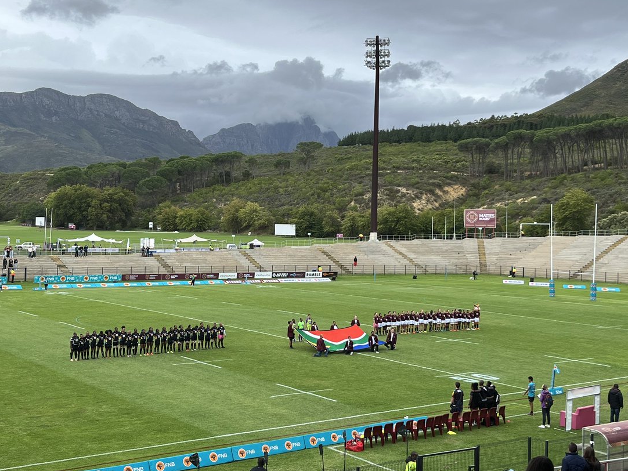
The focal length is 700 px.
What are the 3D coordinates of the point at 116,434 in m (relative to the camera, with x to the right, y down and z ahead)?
(-5.94, 6.00, 20.89)

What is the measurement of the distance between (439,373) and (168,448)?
14.6 meters

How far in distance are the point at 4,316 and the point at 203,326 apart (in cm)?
1704

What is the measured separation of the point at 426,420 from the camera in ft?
70.2

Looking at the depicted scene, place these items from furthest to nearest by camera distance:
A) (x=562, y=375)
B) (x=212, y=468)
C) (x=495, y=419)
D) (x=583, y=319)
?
(x=583, y=319), (x=562, y=375), (x=495, y=419), (x=212, y=468)

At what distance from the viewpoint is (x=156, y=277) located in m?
76.0

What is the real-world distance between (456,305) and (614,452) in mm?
40378

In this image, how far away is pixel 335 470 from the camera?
18279mm

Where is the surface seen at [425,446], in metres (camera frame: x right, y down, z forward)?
(3.27, 6.20, 20.52)

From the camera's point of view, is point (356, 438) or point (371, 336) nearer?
point (356, 438)

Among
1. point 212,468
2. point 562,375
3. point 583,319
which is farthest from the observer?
point 583,319

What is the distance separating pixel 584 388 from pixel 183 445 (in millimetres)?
12446

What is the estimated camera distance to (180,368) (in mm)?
30999

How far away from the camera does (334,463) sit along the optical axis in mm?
18889

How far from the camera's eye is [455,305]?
56415mm

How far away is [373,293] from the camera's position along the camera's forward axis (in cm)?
6662

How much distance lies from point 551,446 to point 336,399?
27.1 ft

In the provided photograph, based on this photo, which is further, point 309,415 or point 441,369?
point 441,369

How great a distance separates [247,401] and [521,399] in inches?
409

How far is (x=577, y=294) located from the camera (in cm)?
7002

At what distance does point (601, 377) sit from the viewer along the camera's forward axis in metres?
30.6

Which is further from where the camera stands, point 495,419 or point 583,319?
point 583,319

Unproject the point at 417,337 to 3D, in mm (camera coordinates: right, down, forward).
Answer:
(6047, 5986, 41092)
